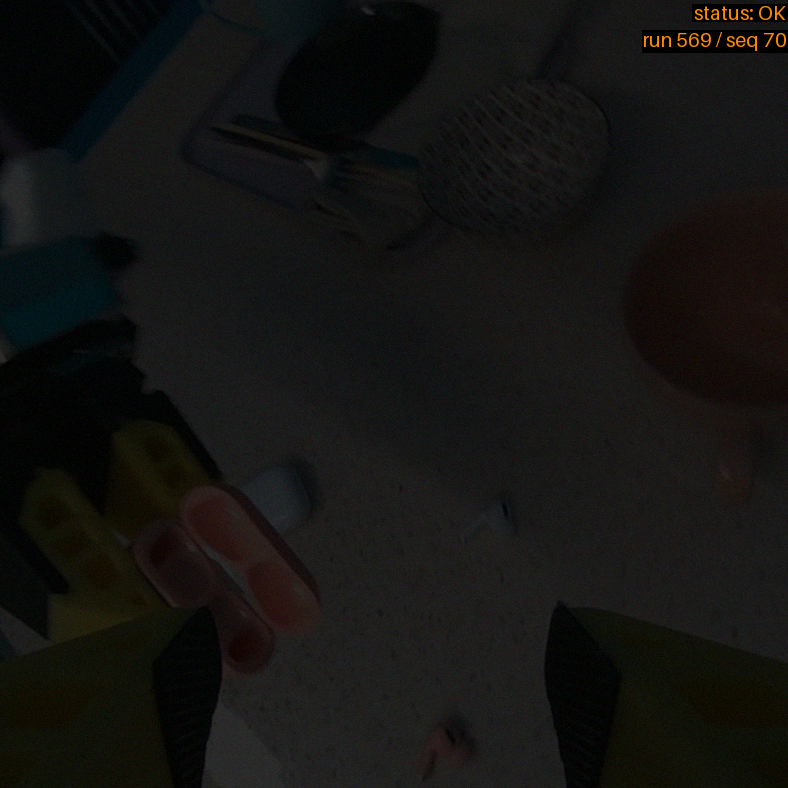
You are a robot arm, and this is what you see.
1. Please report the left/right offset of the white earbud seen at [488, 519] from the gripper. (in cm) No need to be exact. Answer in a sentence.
Measured left/right from the fingertips, the white earbud seen at [488, 519] sits 6 cm to the right.
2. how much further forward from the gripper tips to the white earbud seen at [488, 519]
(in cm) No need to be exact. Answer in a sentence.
Along where the gripper points, the separation between its tips and the white earbud seen at [488, 519] is 23 cm.
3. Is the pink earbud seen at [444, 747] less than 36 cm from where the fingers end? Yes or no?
Yes
